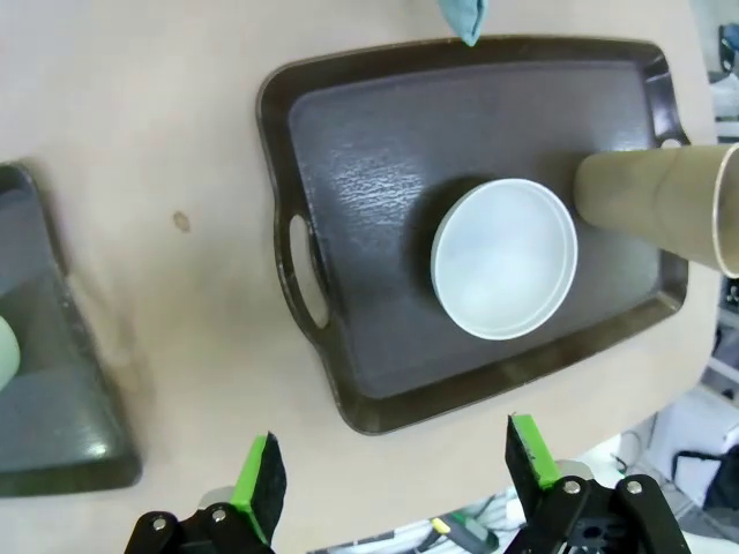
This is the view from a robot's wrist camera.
[request] The point at (372, 466) is how far from the camera? Roughly is fine. Tell me briefly.
[reply] 368 mm from the camera.
[request] The point at (89, 521) is how far from the camera? Roughly is fine. Tell me briefly.
[reply] 326 mm from the camera.
[request] The point at (144, 133) is how far from the camera? Roughly is fine. Tell me briefly.
[reply] 258 mm from the camera.
[request] The point at (427, 380) is how far from the camera? Roughly is fine. Tell me briefly.
[reply] 350 mm from the camera.
[request] The point at (607, 170) is how far from the camera? Roughly is fine. Tell me briefly.
[reply] 281 mm from the camera.
[request] The point at (56, 254) is how far from the camera? Roughly is fine. Tell me briefly.
[reply] 256 mm from the camera.
